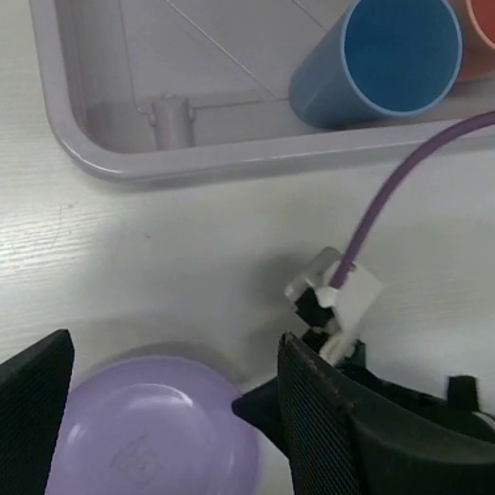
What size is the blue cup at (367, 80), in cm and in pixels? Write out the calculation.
Real span ~ 12.5 cm
Edge pixels: (320, 128), (447, 1)
Span in the image = sqrt((447 - 320)**2 + (128 - 1)**2) = 180 px
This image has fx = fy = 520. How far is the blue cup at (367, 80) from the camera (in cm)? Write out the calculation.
Depth = focal length * real span / span in the image = 520 * 12.5 / 180 = 36.1 cm
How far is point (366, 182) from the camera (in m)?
0.473
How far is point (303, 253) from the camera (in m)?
0.468
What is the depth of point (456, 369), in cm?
50.2
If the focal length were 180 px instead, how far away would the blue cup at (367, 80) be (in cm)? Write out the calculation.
Depth = focal length * real span / span in the image = 180 * 12.5 / 180 = 12.5 cm
